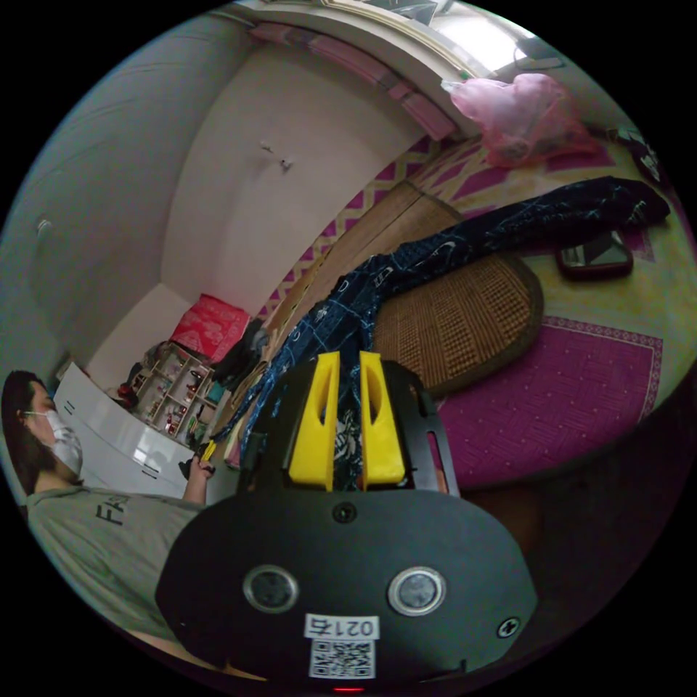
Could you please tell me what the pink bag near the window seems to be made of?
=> Thin, translucent plastic
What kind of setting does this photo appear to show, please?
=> A room in a home
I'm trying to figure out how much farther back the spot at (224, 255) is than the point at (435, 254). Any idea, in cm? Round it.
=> roughly 224 cm
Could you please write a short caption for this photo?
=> A gripper with yellow fingers reaches toward a dark blue patterned garment while a masked person stands nearby.
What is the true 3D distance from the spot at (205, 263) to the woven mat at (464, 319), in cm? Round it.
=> roughly 388 cm
